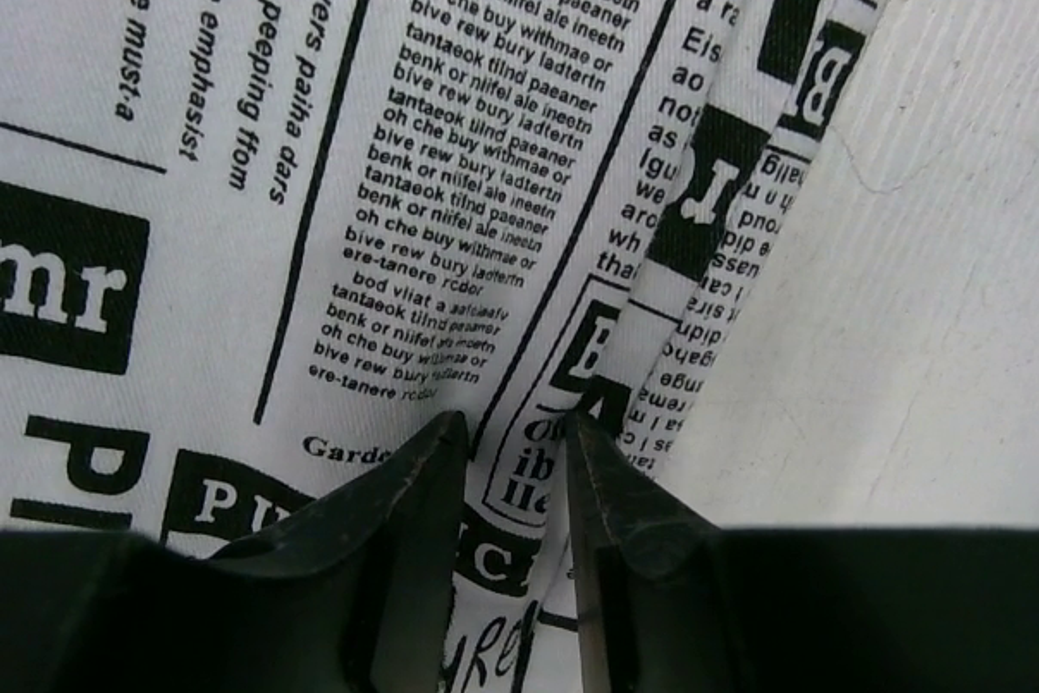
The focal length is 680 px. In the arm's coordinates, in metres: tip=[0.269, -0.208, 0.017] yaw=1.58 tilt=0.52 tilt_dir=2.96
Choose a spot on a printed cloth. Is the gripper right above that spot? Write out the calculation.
Printed cloth: pixel (430, 140)
Where the gripper would land: (513, 427)
Offset right in the image ≈ -0.014 m
Offset up in the image ≈ 0.061 m
Image right, in the arm's axes = (cos(yaw), sin(yaw)) = (cos(1.58), sin(1.58)) = (-0.009, 1.000)
Image up, in the arm's axes = (-sin(yaw), cos(yaw)) = (-1.000, -0.009)
Move = offset right × image right + offset up × image up = -0.014 × (-0.009, 1.000) + 0.061 × (-1.000, -0.009) = (-0.061, -0.015) m
Target = tip + move = (0.269, -0.208) + (-0.061, -0.015) = (0.208, -0.223) m
Distance to move = √((-0.061)² + (-0.015)²) = 0.063 m
Lined up (within 0.02 m)? 0.063 ≥ 0.02, so no
